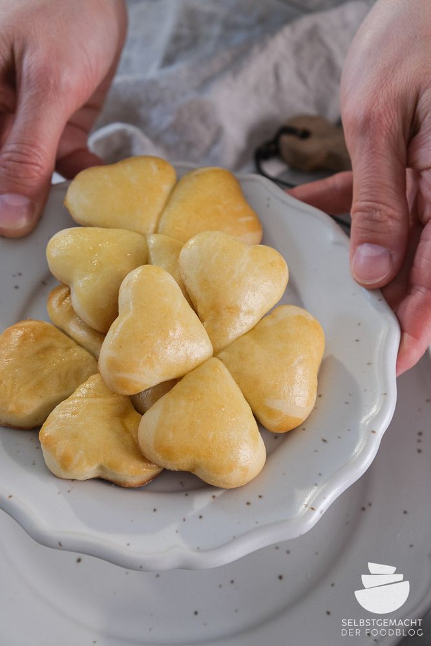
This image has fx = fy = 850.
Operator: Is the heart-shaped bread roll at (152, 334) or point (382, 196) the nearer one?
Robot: The heart-shaped bread roll at (152, 334) is closer to the camera.
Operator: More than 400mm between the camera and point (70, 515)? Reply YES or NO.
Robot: NO
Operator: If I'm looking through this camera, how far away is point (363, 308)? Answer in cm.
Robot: Depth: 38.0cm.
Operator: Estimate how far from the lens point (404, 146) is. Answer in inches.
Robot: Around 16.3in.
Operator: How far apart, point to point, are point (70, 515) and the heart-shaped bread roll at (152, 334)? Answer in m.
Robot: Somewhere around 0.076m.
